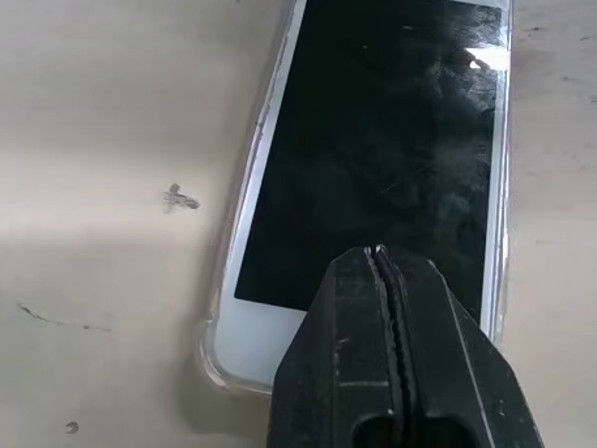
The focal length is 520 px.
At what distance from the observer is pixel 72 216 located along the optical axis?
11.7 centimetres

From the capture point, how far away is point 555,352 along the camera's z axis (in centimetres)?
10.4

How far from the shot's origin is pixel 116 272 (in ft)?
0.37

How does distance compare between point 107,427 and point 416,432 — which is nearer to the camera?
point 416,432

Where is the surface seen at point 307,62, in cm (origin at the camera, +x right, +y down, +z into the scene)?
(0.2, -3.9, 12.6)

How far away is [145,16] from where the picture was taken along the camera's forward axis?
0.14m

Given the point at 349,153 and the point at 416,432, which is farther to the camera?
the point at 349,153

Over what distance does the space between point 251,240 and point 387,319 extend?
1.82 inches

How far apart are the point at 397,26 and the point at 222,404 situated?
0.10 meters

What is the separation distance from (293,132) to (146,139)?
3.5 centimetres

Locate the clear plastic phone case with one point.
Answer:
(214, 357)

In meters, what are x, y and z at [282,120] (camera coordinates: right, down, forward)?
(-0.003, -0.024, 0.121)

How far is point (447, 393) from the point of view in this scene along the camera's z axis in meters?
0.06

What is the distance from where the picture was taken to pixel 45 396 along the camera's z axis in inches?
3.99

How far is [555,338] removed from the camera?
4.12 inches

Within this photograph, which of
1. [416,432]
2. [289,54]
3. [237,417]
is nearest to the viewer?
[416,432]

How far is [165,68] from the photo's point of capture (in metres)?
0.13

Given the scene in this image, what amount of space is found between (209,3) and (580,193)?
0.346ft
